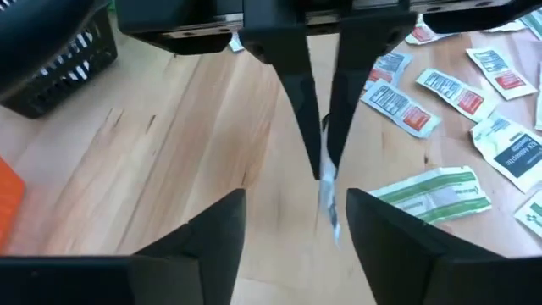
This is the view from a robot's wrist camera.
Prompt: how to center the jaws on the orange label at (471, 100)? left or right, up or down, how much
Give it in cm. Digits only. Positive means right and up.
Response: [16.1, 2.0]

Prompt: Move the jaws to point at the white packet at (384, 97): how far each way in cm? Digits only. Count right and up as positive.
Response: [8.6, 2.2]

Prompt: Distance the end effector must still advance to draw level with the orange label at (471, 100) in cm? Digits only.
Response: 14.1

